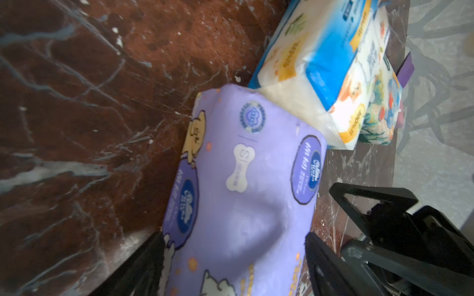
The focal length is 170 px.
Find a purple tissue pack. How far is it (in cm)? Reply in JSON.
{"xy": [242, 202], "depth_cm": 8.7}
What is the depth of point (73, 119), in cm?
8.7
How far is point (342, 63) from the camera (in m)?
0.109
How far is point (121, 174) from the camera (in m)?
0.102
